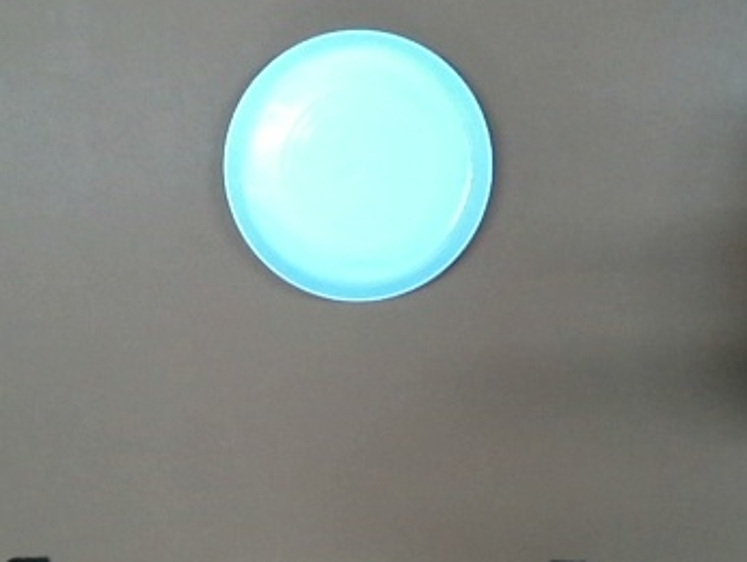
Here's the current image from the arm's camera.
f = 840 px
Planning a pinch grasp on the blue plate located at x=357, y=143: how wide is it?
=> 184 millimetres
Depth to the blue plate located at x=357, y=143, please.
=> 584 millimetres
